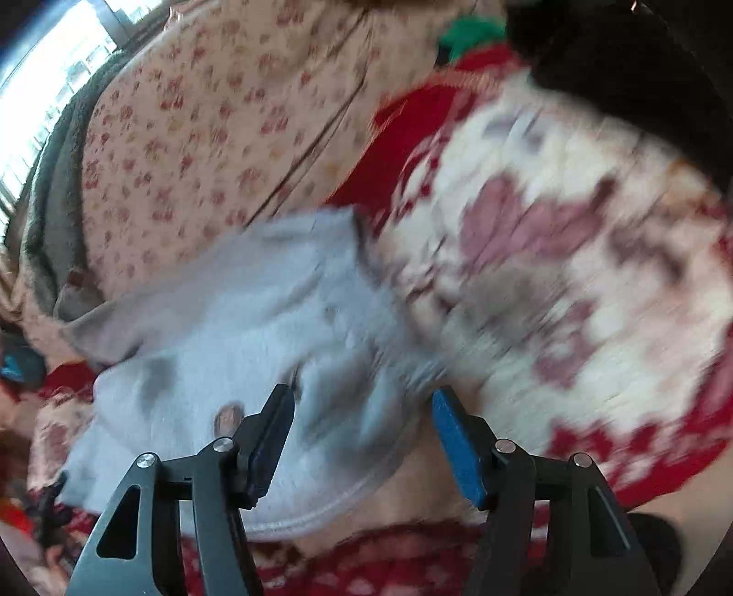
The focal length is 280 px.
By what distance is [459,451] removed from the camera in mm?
82

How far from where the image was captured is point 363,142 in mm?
372

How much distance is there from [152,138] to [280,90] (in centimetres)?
25.7

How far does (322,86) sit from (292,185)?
186 millimetres

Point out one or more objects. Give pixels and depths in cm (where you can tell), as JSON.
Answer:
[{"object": "blanket", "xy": [573, 275], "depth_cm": 13.6}, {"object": "pants", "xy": [229, 330]}, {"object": "flowered cushion", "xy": [206, 138], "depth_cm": 36.5}]

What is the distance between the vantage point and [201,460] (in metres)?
0.065

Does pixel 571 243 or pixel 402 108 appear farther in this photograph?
pixel 402 108

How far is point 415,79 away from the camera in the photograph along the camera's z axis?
0.332m

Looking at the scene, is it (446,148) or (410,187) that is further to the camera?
(410,187)

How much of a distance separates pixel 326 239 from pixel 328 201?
0.505 feet

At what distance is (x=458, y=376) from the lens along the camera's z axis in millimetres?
200

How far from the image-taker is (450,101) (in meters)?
0.240

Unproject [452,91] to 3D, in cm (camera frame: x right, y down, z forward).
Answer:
(10.5, -26.1, 23.7)

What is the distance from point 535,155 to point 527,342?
14.3 centimetres

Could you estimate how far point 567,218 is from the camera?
0.138m

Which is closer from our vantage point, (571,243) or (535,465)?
(535,465)

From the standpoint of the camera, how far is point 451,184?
0.786ft

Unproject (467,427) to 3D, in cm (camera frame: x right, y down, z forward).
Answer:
(3.6, 3.8, 8.5)
